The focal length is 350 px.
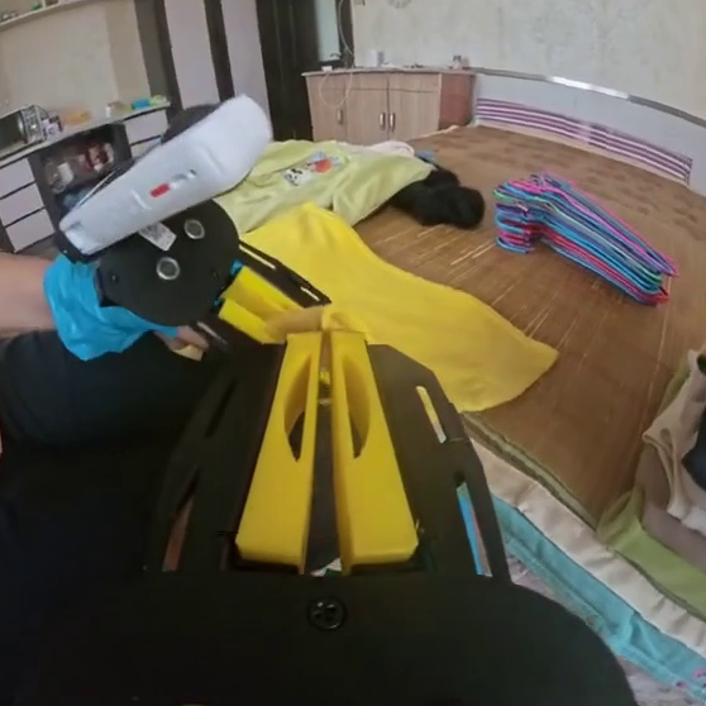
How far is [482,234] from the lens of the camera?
820 millimetres

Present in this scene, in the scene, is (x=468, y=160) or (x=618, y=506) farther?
(x=468, y=160)

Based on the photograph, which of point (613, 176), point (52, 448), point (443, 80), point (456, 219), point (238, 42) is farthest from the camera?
point (238, 42)

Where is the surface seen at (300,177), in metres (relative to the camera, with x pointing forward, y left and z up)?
(1.023, 0.159, 0.549)

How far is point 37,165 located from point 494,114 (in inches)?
162.75

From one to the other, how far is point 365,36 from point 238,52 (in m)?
1.438

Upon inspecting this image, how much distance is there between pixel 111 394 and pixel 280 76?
13.414 feet

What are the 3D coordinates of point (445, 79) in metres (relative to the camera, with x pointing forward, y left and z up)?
(1.904, -0.654, 1.804)

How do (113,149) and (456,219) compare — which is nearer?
(456,219)

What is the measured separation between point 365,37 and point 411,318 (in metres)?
3.286

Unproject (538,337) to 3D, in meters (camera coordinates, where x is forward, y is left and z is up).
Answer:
(0.551, -0.310, 0.024)

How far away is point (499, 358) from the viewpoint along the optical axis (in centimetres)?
48.3

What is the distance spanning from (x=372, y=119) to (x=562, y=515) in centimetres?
280.3

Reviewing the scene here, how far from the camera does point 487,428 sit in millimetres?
425

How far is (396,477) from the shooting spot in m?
0.074

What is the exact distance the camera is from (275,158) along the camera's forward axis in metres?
1.110

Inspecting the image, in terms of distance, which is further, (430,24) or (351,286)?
(430,24)

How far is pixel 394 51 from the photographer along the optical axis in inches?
91.08

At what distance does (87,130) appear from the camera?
103.63 inches

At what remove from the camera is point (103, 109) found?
8.722ft

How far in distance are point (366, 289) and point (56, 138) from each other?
4.075 meters

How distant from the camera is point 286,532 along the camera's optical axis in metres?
0.063

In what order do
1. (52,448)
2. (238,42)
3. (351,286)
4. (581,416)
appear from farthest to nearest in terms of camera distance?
(238,42) → (351,286) → (581,416) → (52,448)
